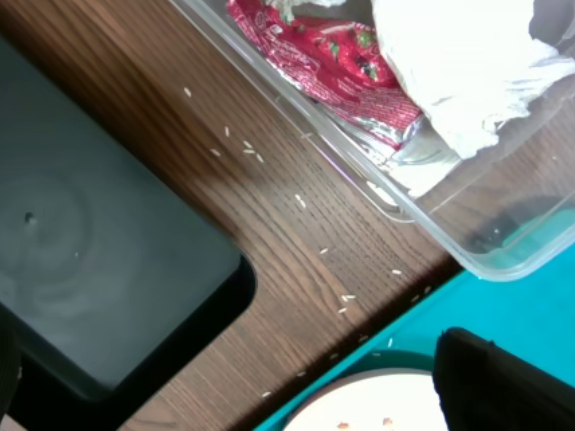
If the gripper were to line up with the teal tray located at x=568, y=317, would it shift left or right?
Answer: right
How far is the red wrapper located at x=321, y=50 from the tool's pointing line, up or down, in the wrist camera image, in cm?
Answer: up by 3.7 centimetres
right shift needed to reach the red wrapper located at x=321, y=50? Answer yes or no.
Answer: yes
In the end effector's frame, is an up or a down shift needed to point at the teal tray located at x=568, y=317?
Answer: down
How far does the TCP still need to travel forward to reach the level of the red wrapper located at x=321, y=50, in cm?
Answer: ~17.3 centimetres
